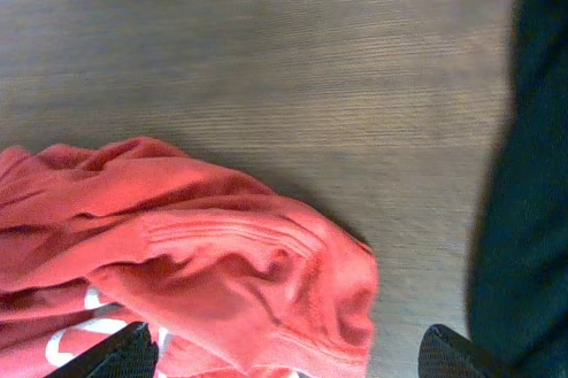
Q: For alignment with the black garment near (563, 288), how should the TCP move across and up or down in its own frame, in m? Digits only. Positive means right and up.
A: [0.141, -0.046]
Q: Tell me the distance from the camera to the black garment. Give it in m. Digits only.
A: 0.189
